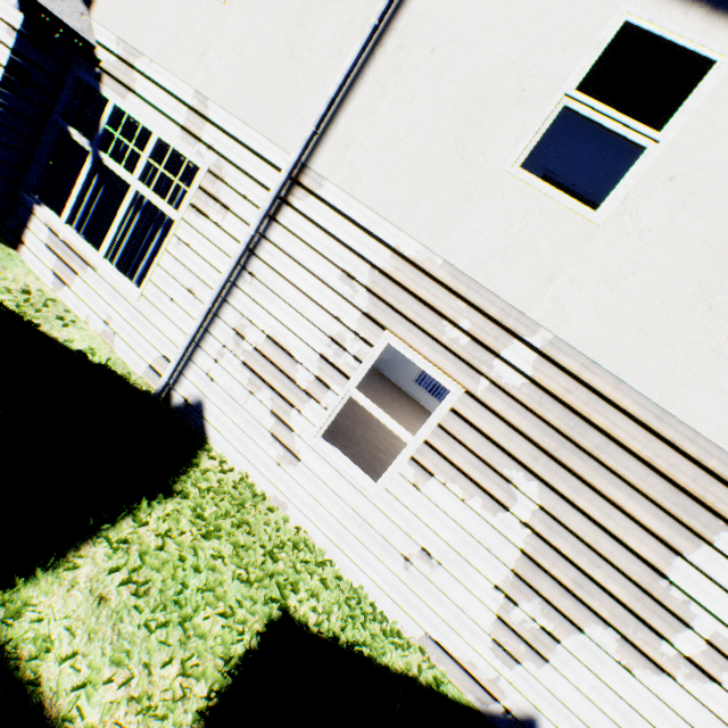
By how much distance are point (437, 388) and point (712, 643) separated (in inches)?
412

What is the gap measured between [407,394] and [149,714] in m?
12.1

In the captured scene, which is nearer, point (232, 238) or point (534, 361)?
point (534, 361)

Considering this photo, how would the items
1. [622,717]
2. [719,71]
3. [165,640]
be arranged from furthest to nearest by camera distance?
[622,717], [719,71], [165,640]

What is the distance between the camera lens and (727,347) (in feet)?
10.0

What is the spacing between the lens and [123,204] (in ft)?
16.5

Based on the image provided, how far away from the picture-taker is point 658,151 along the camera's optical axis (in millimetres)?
3133

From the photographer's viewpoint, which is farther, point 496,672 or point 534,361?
point 496,672

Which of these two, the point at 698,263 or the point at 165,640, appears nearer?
the point at 165,640

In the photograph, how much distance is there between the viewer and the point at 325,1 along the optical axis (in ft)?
13.1

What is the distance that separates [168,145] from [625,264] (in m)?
5.78

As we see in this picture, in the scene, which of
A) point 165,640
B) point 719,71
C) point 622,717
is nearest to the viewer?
point 165,640

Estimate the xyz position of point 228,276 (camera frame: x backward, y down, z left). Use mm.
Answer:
(-4387, -1049, 1638)

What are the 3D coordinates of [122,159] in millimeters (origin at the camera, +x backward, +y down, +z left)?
(-5367, -3011, 3564)

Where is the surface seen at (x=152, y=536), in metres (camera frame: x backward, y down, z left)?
(-3.13, 1.48, 1.82)

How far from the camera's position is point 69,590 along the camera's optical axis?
2.53 meters

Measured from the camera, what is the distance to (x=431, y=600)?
3.92m

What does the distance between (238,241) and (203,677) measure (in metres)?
4.17

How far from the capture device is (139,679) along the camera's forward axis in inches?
92.8

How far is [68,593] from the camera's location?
252cm

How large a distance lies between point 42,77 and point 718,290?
8367 mm

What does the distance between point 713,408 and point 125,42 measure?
7918 mm

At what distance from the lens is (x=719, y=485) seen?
312 cm
